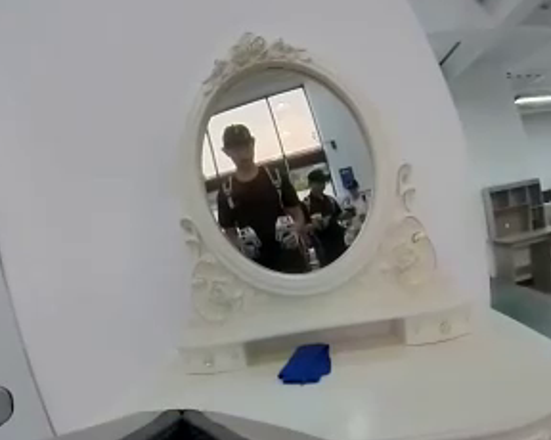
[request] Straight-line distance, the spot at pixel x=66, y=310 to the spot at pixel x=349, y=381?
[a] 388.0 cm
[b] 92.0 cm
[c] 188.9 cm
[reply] [b]
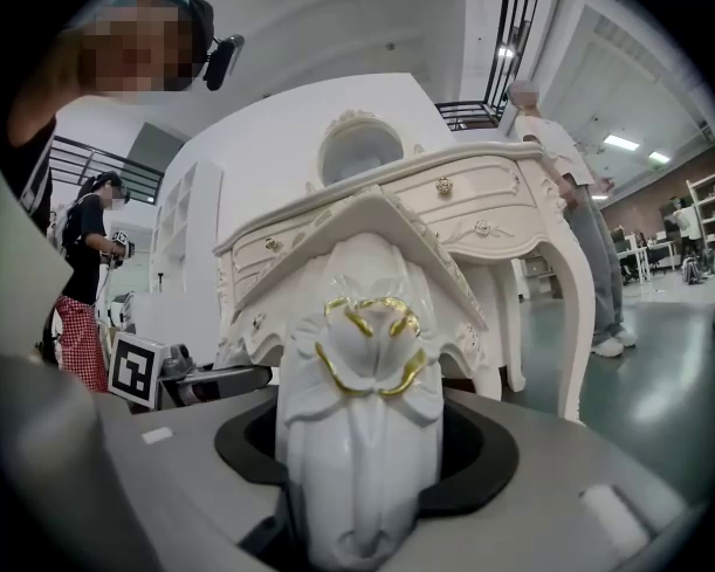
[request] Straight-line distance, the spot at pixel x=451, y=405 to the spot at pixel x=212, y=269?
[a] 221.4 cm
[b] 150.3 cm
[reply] [b]
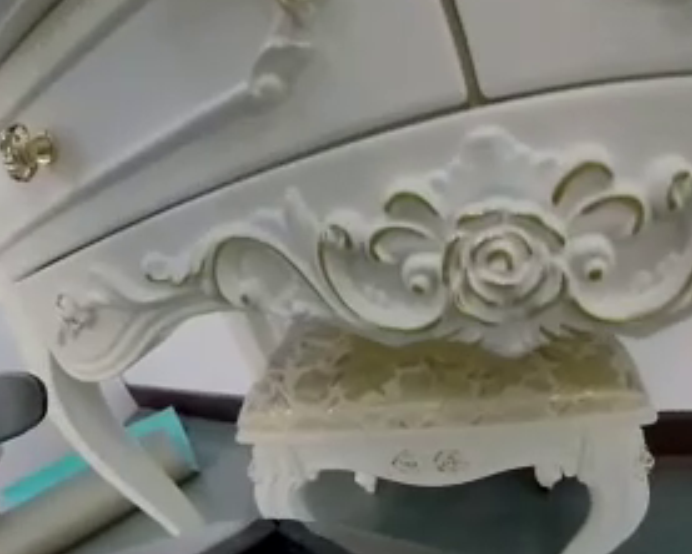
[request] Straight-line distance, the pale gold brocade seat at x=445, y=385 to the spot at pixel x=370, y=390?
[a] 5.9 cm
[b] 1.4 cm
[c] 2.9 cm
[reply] [a]
